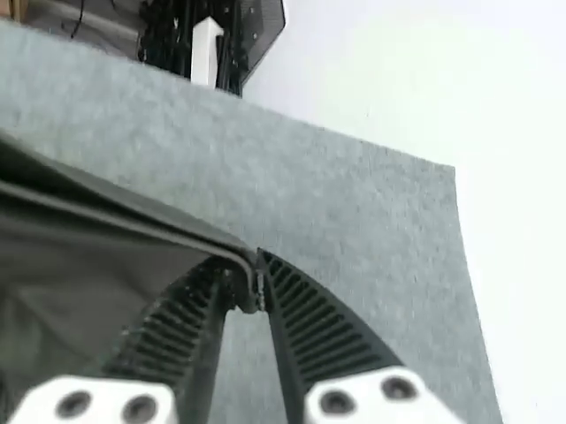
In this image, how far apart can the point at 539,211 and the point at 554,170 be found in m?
0.040

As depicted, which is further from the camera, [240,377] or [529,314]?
[529,314]

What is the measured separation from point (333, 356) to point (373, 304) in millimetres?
280

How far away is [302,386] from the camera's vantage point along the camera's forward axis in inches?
3.26

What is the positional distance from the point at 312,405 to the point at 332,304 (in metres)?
0.034

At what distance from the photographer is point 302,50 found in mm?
697

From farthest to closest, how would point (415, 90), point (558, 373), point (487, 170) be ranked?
point (415, 90) → point (487, 170) → point (558, 373)

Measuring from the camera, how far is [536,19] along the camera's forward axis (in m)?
0.393

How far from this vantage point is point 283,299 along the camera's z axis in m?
0.110

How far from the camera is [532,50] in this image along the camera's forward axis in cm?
39.2

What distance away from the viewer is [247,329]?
0.961 ft

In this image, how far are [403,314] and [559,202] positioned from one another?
171 mm

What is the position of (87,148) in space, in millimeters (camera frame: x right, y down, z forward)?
(-137, -41, 289)

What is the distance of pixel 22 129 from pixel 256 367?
0.758 ft

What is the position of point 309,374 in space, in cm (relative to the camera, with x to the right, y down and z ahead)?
(0.7, 3.6, 8.5)

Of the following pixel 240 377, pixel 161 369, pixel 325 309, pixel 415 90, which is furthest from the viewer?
pixel 415 90

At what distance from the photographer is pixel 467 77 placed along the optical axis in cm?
44.5

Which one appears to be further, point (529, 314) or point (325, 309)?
point (529, 314)

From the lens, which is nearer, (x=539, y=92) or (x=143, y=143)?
(x=143, y=143)

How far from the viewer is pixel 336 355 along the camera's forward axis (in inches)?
3.50

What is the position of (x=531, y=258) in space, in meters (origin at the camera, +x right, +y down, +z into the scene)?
(0.235, 0.048, 0.374)

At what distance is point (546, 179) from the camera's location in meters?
0.370

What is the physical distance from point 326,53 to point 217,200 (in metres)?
0.422
